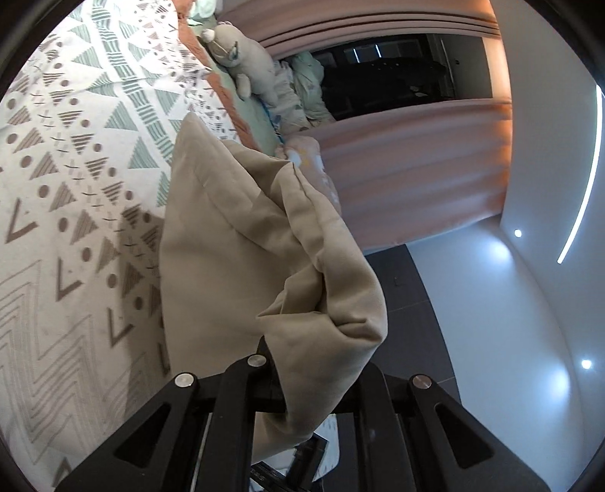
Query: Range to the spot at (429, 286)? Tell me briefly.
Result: Depth: 1.85 m.
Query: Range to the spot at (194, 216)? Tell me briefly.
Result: Depth: 0.14 m.
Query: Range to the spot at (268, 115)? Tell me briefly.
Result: Depth: 1.23 m.
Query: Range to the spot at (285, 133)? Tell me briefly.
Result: Depth: 1.43 m.
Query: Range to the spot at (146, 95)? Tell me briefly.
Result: Depth: 0.31 m.
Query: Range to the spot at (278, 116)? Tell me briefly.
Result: Depth: 1.34 m.
